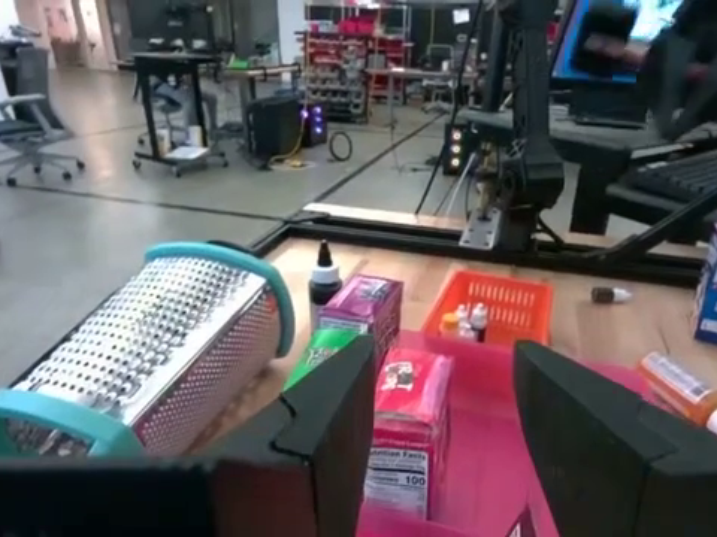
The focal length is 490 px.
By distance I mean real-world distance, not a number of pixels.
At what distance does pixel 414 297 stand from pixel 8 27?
6.049 m

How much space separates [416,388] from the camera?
26.1 cm

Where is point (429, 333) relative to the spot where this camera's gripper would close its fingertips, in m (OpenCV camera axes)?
(0.044, 0.037, 0.316)

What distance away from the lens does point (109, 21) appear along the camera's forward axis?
214.70 inches

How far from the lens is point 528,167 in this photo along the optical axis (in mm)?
626

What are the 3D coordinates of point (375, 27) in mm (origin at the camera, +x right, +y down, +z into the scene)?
(190, -2501, 5028)

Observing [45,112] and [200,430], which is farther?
[45,112]

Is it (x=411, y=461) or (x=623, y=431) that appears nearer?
(x=623, y=431)

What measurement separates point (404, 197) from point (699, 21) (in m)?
3.454

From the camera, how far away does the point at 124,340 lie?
36.5 cm

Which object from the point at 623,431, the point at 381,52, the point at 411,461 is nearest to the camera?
the point at 623,431

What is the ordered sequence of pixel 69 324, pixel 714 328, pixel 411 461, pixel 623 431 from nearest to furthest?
pixel 623 431 → pixel 411 461 → pixel 714 328 → pixel 69 324

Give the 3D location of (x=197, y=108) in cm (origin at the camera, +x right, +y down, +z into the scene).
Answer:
(-148.1, -149.7, 466.4)

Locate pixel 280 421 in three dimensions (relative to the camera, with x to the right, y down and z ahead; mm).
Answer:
(-11, 21, 68)

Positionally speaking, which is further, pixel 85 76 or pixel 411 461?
pixel 85 76

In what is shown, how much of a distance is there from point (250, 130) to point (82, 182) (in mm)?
1464

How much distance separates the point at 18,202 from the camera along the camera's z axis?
3718 mm

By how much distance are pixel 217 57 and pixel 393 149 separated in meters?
1.900

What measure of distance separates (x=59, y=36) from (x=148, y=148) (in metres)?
1.950

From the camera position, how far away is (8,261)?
2.811 m

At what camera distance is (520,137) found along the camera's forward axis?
2.082 ft

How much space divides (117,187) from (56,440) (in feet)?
13.715

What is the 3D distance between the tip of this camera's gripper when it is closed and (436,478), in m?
0.192

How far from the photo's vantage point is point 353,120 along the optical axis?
5.703 metres

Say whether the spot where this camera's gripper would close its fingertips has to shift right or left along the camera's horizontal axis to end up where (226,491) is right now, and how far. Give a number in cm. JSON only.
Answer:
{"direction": "left", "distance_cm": 3.0}

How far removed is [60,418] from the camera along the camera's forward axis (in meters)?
0.309

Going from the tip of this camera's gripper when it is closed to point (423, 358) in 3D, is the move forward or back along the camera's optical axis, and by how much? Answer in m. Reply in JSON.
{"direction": "forward", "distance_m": 0.183}
